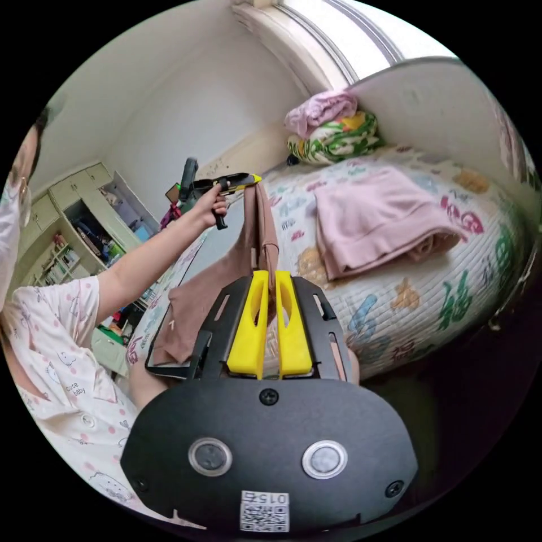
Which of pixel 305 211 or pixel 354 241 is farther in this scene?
pixel 305 211

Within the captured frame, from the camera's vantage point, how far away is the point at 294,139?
4.487ft

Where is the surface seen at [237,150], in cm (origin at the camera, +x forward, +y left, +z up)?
(193.5, 50.1, 186.1)

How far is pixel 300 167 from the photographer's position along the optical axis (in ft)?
4.707

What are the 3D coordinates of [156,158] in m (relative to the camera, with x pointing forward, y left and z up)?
(1.888, 2.008, 2.016)

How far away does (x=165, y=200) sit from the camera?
239.9 centimetres

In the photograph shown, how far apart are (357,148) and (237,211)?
111.8cm

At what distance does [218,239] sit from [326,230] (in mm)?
774

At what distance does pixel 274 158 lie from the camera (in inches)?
78.60

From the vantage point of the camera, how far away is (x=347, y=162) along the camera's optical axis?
0.900 meters

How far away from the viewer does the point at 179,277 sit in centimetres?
94.1

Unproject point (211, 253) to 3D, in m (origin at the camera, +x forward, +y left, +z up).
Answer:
(0.878, 0.346, 0.125)

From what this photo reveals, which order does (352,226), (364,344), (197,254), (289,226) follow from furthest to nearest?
(197,254)
(289,226)
(352,226)
(364,344)

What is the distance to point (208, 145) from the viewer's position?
1.866 m

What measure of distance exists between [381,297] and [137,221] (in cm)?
399.1

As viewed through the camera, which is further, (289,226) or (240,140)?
(240,140)

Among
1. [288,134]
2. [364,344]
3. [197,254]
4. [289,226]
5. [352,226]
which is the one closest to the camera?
[364,344]

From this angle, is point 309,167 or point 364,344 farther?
point 309,167

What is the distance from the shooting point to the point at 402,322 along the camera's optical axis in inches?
8.85

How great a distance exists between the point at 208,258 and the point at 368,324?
0.815 meters

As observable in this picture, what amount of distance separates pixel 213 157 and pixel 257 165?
0.732 metres

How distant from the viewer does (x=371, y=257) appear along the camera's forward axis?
0.947 feet

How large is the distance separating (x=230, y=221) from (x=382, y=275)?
1.110m
